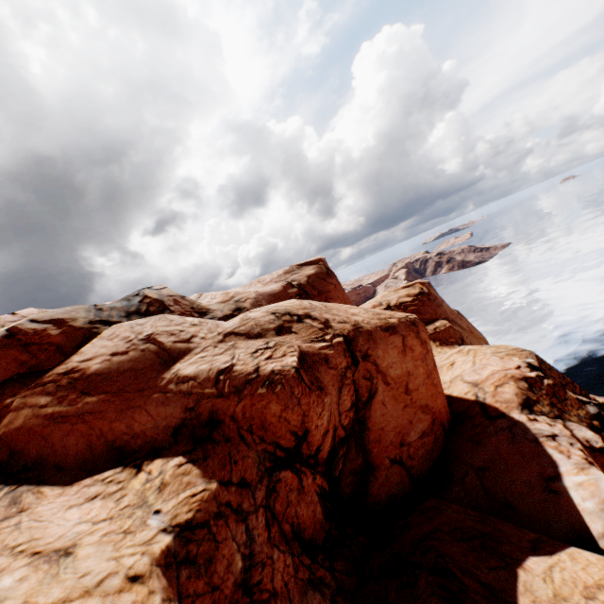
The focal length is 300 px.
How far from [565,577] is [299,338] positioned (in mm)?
12816

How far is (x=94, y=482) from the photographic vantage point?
10.3 m

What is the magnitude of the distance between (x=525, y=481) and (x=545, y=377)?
745 cm

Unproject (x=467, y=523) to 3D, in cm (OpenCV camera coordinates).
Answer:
(670, 895, 1222)

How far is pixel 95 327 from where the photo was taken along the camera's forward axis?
1638 cm

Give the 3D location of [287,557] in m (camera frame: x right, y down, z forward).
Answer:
(-0.49, 8.53, 10.09)

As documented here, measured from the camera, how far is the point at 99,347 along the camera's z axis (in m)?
14.9

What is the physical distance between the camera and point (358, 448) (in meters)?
15.8

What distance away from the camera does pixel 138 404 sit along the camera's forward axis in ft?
41.3

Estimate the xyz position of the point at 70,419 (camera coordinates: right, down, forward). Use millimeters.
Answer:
(-9176, 4654, 11961)

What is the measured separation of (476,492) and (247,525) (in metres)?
12.8

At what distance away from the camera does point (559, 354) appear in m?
45.8

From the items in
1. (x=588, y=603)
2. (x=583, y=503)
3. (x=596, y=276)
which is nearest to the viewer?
(x=588, y=603)

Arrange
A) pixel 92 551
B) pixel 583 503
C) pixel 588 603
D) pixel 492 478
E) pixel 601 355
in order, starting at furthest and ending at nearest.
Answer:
pixel 601 355
pixel 492 478
pixel 583 503
pixel 588 603
pixel 92 551

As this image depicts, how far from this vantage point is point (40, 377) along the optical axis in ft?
44.9

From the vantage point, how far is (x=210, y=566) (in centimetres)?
851

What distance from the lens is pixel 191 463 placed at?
1095 centimetres

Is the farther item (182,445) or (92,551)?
(182,445)

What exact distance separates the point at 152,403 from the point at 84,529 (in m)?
4.71

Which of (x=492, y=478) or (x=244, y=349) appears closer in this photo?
(x=244, y=349)

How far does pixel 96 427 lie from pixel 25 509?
2.95 metres

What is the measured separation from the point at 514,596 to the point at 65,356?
20111mm

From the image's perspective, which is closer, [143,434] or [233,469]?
[233,469]
